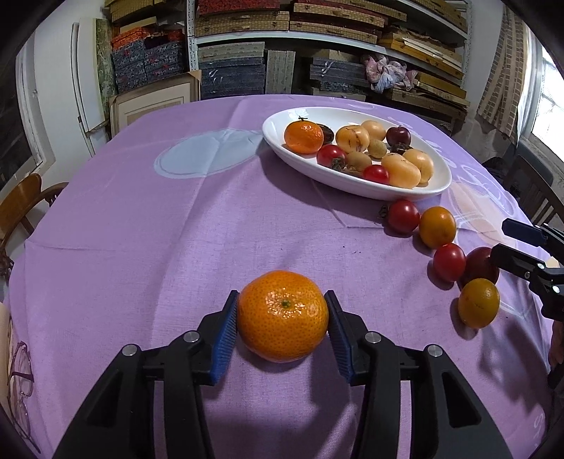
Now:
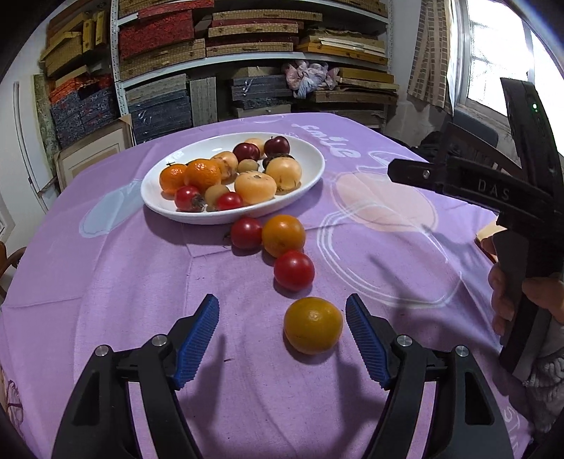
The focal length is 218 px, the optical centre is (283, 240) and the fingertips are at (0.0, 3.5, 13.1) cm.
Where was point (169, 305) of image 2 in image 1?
[325, 278]
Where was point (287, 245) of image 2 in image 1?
[448, 237]
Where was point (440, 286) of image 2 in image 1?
[522, 301]
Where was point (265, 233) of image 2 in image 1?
[428, 220]
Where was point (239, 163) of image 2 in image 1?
[371, 142]
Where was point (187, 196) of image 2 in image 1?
[333, 157]
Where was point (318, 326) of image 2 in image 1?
[488, 302]
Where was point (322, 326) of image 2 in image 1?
[490, 303]
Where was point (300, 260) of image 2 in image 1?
[459, 254]
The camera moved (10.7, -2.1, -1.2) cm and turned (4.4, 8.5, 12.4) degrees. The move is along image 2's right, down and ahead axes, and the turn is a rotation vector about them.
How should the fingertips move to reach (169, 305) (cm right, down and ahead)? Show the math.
In image 1: (325, 278)
Lens distortion: too large to triangulate
Depth: about 15.7 cm
Right of the camera: about -9.4 cm
Down from the camera: about 5.4 cm
From the fingertips = (right, down, depth) - fingertips = (-9.4, 5.4, 15.7) - (0.0, 3.5, 13.1) = (-9.4, 1.9, 2.6) cm
Would closing now pinch that exact spot? no
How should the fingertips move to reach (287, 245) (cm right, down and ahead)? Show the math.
In image 1: (448, 237)
Lens distortion: too large to triangulate
Depth: about 17.2 cm
Right of the camera = (x - centre x) * depth / focal length = (287 - 283) * 17.2 / 218 = 0.3 cm
Down from the camera = (y - centre y) * depth / focal length = (245 - 240) * 17.2 / 218 = 0.4 cm
From the fingertips = (right, down, depth) - fingertips = (0.3, 0.4, 17.2) - (0.0, 3.5, 13.1) = (0.3, -3.1, 4.1) cm
Would closing now pinch that exact spot? no
